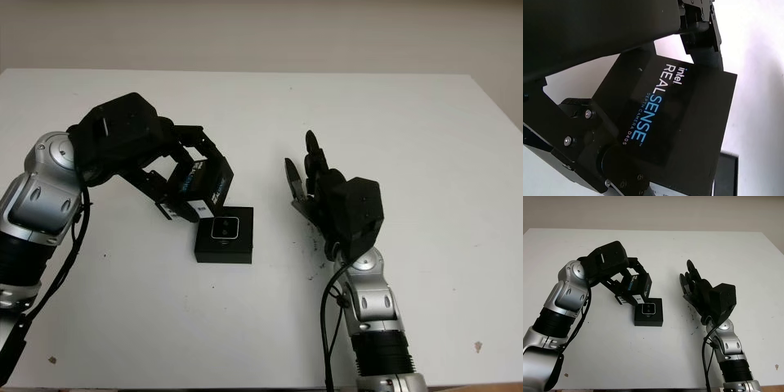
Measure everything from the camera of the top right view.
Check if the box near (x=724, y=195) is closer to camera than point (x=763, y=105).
Yes

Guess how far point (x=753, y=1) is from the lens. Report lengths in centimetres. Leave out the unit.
40.0

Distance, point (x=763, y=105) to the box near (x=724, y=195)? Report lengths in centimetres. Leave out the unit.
15.1

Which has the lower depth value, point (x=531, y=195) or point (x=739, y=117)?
point (x=531, y=195)

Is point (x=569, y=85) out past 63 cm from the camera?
No

